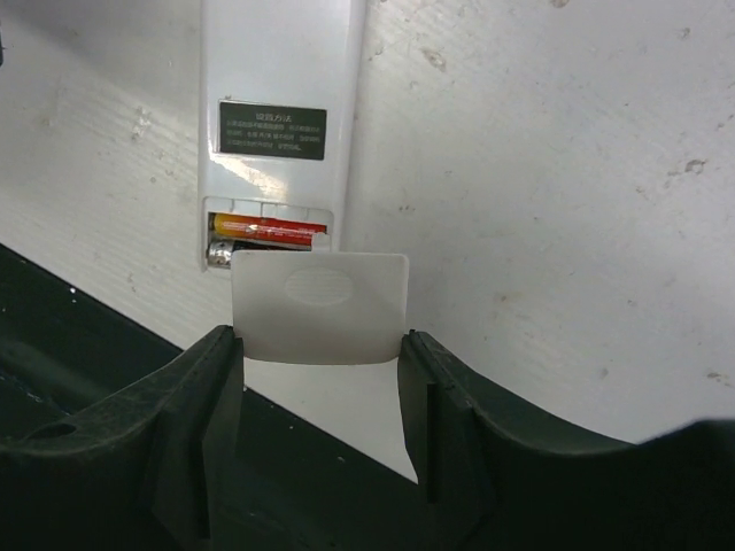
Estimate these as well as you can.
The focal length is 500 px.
* **distance pixel (291, 482) to pixel (667, 277) (metres):** 0.188
* **pixel (207, 179) depth (metres):** 0.177
* **range to pixel (179, 44) (metres):** 0.177
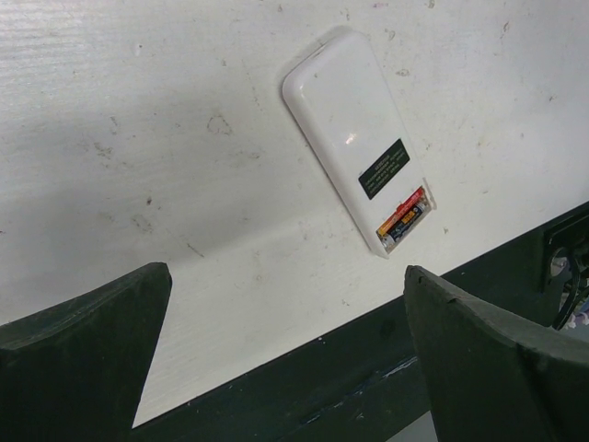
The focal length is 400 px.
* **distance pixel (51, 294) to pixel (133, 287) (metres):** 0.083
* **pixel (498, 62) depth (metres):** 0.286
* **range to pixel (398, 143) (metres):** 0.232
